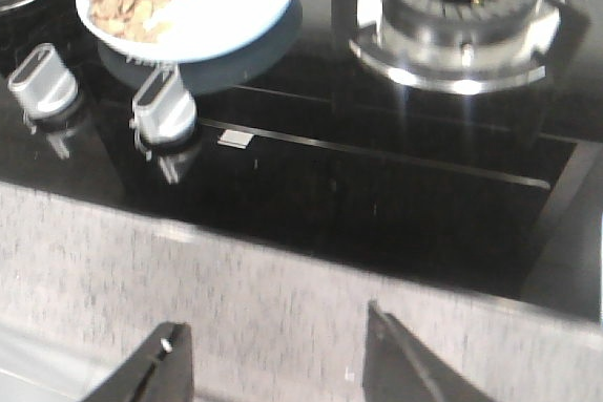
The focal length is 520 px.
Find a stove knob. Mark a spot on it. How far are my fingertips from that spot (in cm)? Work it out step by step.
Where the fingertips would meet: at (279, 356), depth ~ 11.7 cm
Stove knob: at (165, 108), depth ~ 33.4 cm
Forward = object depth - fingertip depth = 33.4 - 11.7 = 21.7 cm
Right of the fingertips ~ -6.8 cm
Down from the fingertips ~ -10.0 cm
Total distance = sqrt(forward**2 + right**2 + down**2) = sqrt(21.7**2 + (-6.8)**2 + (-10.0)**2) = 24.8 cm
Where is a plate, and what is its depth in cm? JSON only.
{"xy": [230, 11], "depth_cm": 42.2}
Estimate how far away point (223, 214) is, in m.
0.319
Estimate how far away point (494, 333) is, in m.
0.263
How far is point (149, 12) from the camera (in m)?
0.425
